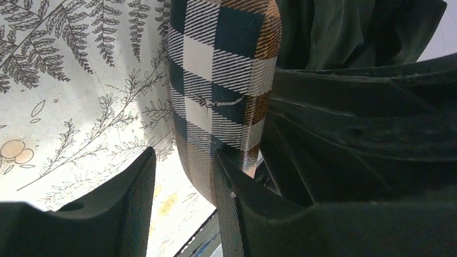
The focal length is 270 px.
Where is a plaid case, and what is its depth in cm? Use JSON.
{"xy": [225, 20], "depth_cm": 10.6}
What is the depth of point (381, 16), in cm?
32.1
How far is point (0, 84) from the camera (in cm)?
10.9
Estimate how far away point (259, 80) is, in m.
0.112
